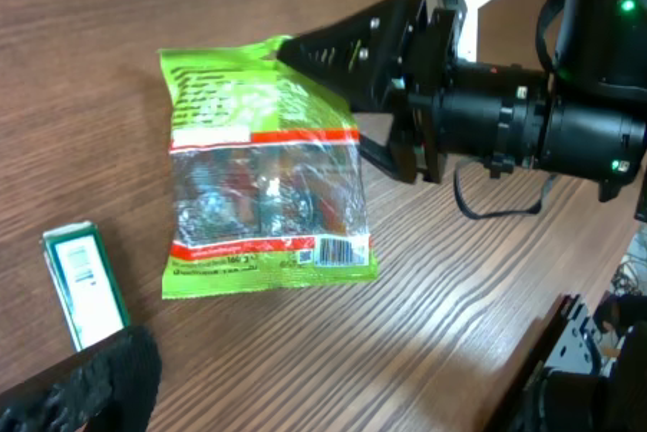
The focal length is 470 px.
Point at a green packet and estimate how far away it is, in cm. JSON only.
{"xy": [279, 119], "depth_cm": 27.7}
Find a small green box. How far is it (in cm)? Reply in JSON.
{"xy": [73, 247], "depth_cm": 24.0}
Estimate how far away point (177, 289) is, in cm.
26.9
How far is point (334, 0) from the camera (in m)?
0.44
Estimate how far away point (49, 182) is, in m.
0.27
